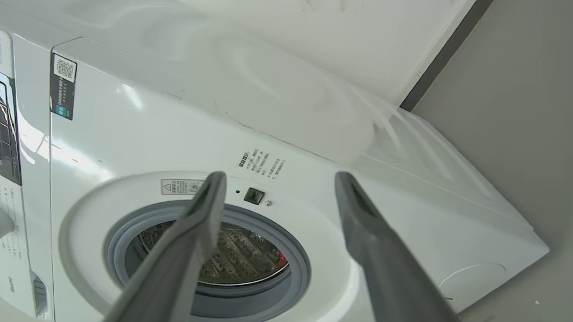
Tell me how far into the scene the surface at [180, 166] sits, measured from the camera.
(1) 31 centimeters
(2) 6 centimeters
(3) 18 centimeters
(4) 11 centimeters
1
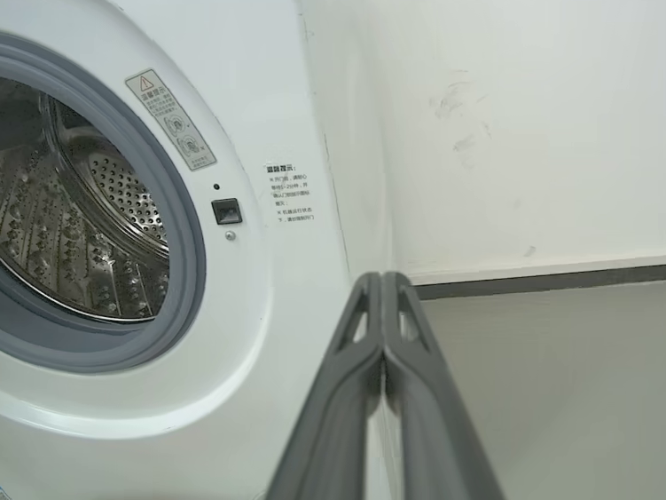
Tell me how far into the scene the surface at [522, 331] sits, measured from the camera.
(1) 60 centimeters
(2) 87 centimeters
2
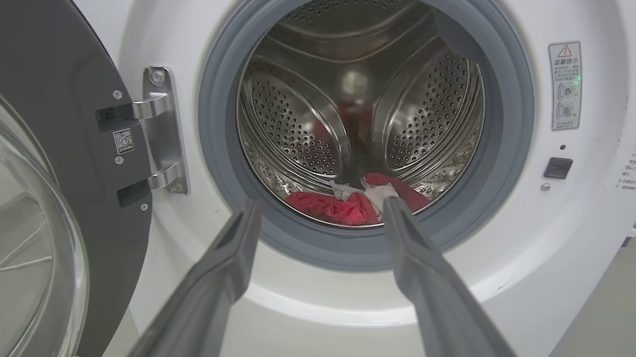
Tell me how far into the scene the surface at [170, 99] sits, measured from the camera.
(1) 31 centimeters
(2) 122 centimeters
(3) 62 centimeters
1
